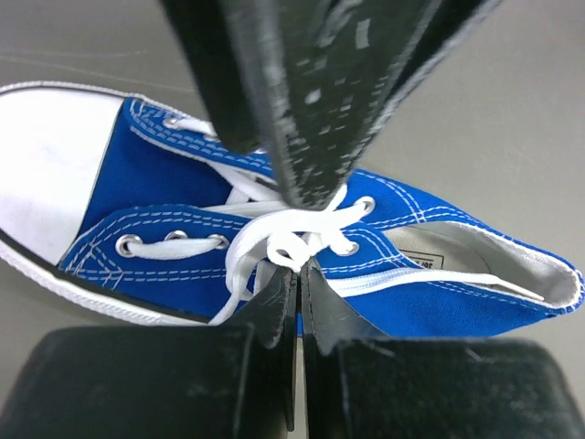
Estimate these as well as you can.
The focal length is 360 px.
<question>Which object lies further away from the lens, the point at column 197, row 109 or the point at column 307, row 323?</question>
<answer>The farther one is the point at column 197, row 109.</answer>
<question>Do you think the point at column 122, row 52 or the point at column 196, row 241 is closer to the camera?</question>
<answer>the point at column 196, row 241</answer>
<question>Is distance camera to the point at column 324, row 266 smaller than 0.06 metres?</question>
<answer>No</answer>
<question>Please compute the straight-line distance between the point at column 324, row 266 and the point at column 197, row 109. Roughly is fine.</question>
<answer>That's roughly 0.11 metres.</answer>
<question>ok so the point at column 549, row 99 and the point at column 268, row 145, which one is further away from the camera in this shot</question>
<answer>Looks like the point at column 549, row 99.</answer>
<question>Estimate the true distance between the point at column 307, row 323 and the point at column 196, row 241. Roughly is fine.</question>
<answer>Looks like 0.07 metres.</answer>
